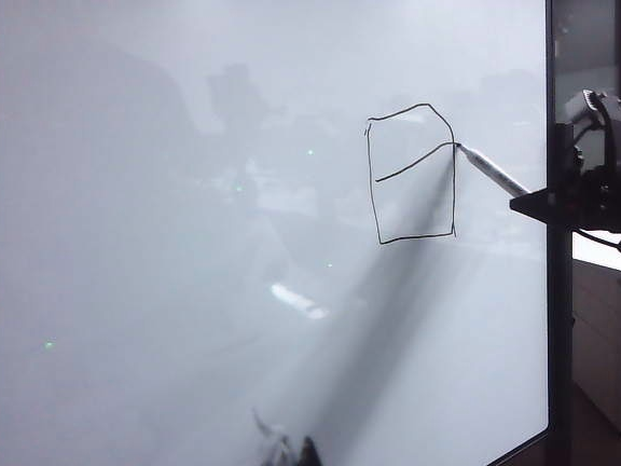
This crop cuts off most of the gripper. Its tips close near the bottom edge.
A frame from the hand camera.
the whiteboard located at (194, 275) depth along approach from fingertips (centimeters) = 32
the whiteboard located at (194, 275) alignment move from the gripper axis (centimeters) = left 13, down 15
